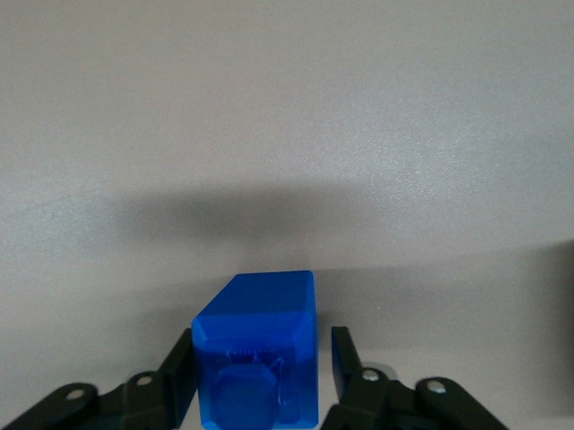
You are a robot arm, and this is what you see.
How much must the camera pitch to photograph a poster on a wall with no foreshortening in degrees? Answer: Approximately 84°
